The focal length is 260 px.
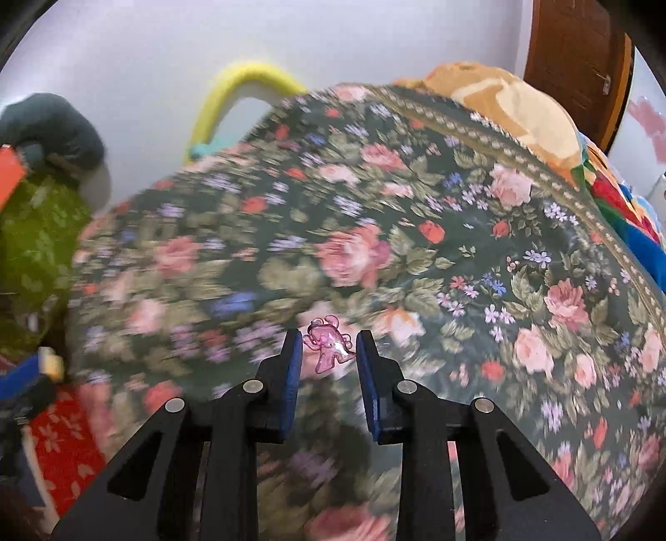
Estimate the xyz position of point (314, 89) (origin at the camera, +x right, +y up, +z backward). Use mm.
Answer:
(-43, 743, -834)

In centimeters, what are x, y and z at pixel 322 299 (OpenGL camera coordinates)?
(-0.2, -1.7, -18.2)

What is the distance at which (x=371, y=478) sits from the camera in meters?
0.12

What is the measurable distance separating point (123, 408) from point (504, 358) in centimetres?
29.3

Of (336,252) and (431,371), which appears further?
(336,252)

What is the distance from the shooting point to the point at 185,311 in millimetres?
161

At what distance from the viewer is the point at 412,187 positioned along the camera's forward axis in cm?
25.8

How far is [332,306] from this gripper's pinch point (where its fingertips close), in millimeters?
59

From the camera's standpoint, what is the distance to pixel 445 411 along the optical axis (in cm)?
6.6

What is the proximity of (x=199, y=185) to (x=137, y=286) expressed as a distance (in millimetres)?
128

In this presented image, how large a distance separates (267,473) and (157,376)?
10.4cm

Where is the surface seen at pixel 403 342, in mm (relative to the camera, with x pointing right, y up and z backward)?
(56, -48, -172)

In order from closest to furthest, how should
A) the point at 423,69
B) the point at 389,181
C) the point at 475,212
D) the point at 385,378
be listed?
the point at 385,378
the point at 475,212
the point at 389,181
the point at 423,69

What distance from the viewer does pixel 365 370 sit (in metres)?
0.09

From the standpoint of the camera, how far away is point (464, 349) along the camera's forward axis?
16.4cm

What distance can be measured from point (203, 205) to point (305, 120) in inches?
7.43

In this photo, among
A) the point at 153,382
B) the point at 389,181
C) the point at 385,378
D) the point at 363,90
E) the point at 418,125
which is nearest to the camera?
the point at 385,378

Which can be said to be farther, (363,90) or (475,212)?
(363,90)

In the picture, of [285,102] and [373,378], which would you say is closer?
[373,378]

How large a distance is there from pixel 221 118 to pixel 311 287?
0.86 m

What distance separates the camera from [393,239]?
20.1cm

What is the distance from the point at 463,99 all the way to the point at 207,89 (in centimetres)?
77.2

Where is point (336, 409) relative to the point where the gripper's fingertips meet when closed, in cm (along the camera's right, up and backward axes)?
(0.6, -5.0, -2.1)

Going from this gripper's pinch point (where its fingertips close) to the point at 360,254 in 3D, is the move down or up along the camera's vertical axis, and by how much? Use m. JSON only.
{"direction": "up", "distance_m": 0.052}

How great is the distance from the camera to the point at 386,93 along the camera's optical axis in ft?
1.07

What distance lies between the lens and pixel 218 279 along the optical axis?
0.601ft

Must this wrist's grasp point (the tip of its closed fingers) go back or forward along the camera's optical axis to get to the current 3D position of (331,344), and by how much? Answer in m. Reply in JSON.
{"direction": "forward", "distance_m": 0.047}
